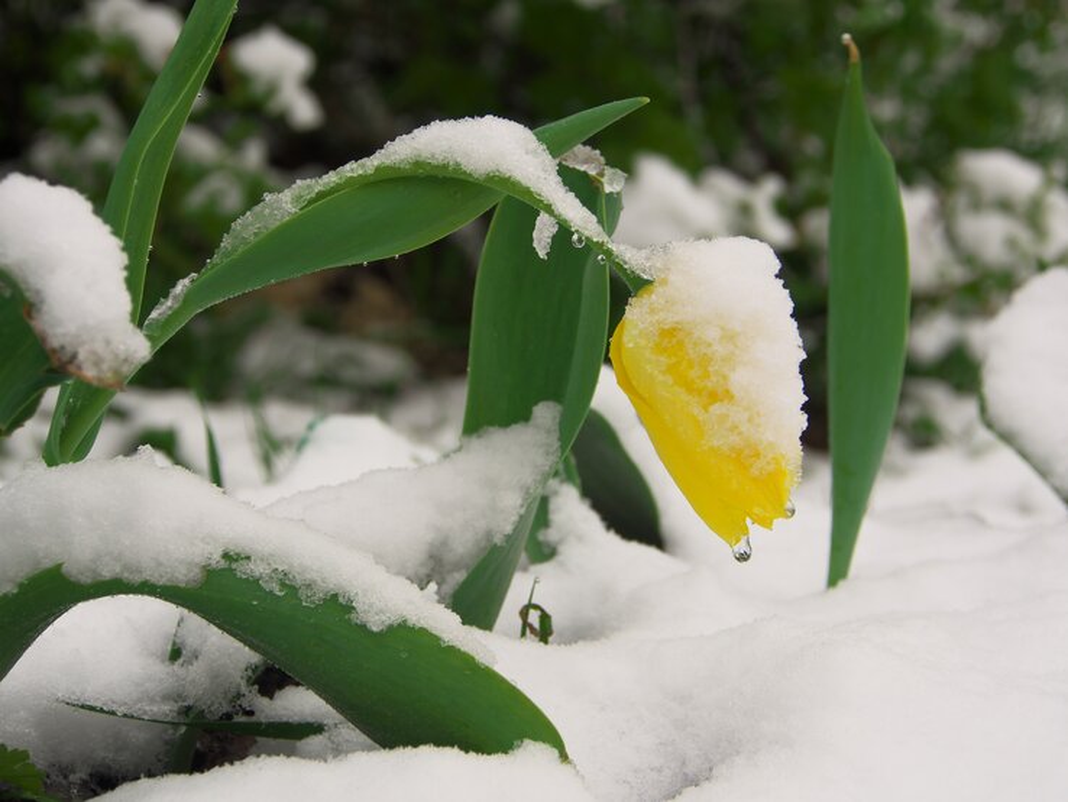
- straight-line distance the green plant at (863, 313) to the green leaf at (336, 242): 17.5 centimetres
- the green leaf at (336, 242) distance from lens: 35.4 centimetres
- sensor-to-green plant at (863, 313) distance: 47.7 centimetres
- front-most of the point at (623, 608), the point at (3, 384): the point at (3, 384)
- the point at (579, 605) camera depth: 47.6 centimetres
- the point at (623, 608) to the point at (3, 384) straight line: 19.5 centimetres
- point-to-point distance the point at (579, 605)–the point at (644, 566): 2.9 centimetres
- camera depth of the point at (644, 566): 49.8 centimetres
